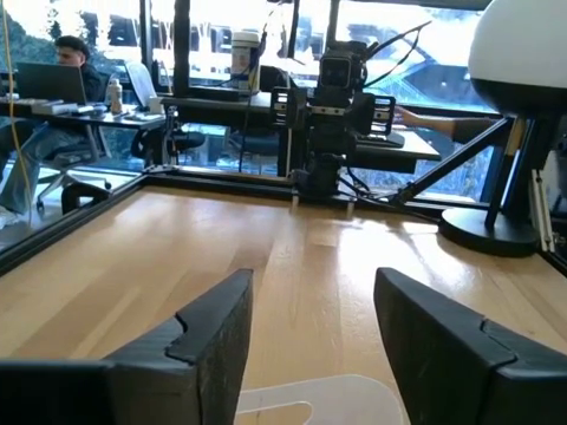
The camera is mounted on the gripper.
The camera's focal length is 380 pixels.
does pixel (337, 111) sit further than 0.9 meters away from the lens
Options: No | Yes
No

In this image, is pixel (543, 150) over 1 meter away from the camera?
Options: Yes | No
No

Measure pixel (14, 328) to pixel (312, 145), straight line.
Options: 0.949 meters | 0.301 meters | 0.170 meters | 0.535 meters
0.535 meters

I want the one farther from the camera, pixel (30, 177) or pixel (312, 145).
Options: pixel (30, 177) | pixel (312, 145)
pixel (30, 177)

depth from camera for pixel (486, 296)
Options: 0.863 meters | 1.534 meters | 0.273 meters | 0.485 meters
0.485 meters

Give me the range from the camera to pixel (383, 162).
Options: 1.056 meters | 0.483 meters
1.056 meters

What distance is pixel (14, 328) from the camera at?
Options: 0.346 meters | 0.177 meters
0.346 meters

